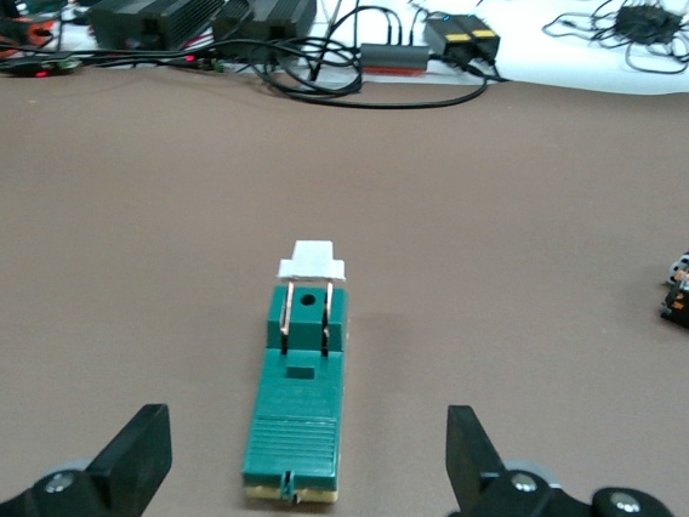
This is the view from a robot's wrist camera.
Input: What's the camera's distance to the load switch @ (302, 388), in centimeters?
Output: about 23.9cm
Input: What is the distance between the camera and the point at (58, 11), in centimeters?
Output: about 79.4cm
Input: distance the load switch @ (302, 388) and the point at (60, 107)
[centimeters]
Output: about 49.7cm
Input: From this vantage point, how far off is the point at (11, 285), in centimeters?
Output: about 33.2cm
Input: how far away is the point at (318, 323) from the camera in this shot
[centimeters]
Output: about 24.9cm
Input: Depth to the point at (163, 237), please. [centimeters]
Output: about 37.4cm
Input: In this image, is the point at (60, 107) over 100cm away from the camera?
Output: no
